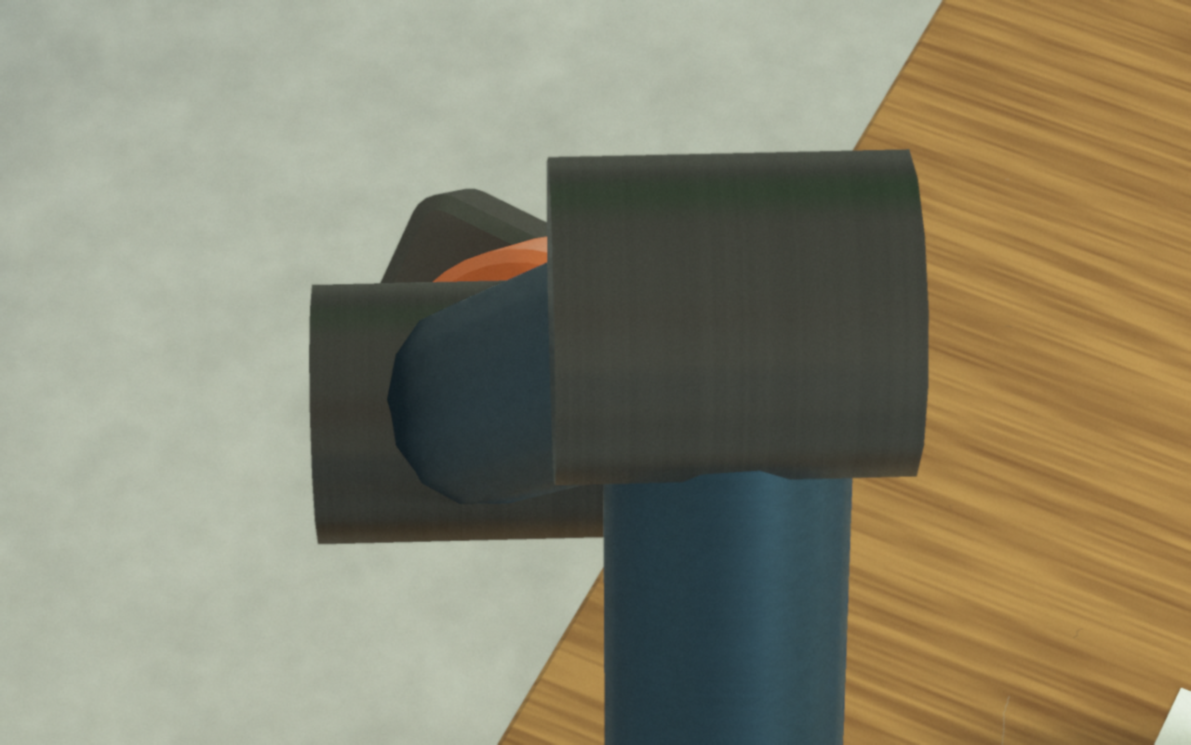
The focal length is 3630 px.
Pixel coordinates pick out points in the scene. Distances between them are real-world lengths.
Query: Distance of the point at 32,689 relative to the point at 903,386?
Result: Roughly 5.5 ft
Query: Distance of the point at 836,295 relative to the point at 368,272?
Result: Roughly 6.1 ft
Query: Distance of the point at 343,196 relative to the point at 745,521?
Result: Roughly 6.2 ft
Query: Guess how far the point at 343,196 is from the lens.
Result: Roughly 8.2 ft
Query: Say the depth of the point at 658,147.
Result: Roughly 8.3 ft
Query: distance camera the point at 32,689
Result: Roughly 7.3 ft
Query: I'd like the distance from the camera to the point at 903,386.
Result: Roughly 2.0 ft
